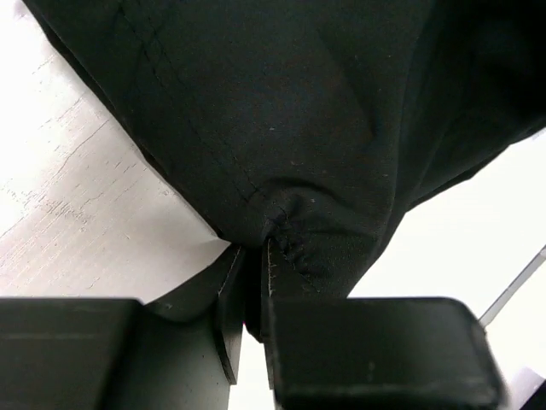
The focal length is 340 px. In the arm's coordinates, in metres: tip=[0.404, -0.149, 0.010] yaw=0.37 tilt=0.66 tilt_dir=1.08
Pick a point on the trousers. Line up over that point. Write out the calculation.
Trousers: pixel (299, 128)
Where the gripper would land: (254, 245)
Gap right in the picture ≈ 0.020 m
Gap up in the picture ≈ 0.050 m
Picture right, in the arm's axes = (cos(yaw), sin(yaw)) = (cos(0.37), sin(0.37)) = (0.932, 0.362)
Picture up, in the arm's axes = (-sin(yaw), cos(yaw)) = (-0.362, 0.932)
Move = gap right · picture right + gap up · picture up = 0.020 · (0.932, 0.362) + 0.050 · (-0.362, 0.932) = (0.001, 0.054) m
Goal = tip + move = (0.404, -0.149) + (0.001, 0.054) = (0.405, -0.095) m
Distance to move = √(0.001² + 0.054²) = 0.054 m
Lined up before moving (within 0.02 m)? 0.054 ≥ 0.02, so no
